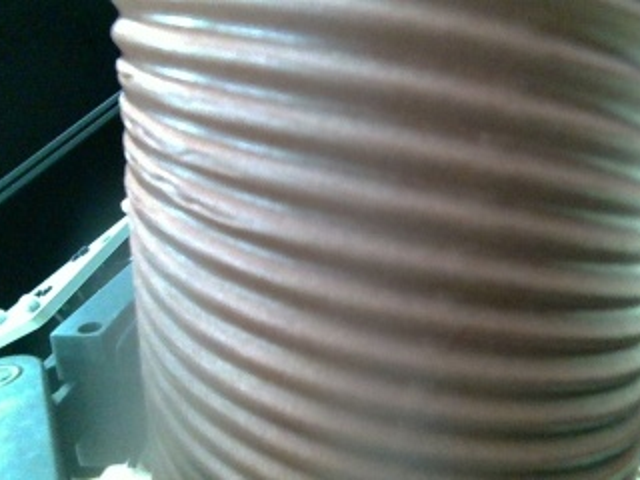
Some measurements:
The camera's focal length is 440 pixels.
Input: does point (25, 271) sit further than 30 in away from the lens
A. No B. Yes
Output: B. Yes
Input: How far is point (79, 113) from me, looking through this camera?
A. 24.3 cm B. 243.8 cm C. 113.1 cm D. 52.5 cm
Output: C. 113.1 cm
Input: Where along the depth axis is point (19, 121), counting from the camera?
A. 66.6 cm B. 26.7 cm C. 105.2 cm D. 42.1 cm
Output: C. 105.2 cm
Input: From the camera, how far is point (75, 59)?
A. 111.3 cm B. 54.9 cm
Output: A. 111.3 cm
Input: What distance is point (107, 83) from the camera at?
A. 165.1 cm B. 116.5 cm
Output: B. 116.5 cm
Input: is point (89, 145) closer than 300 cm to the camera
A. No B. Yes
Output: B. Yes
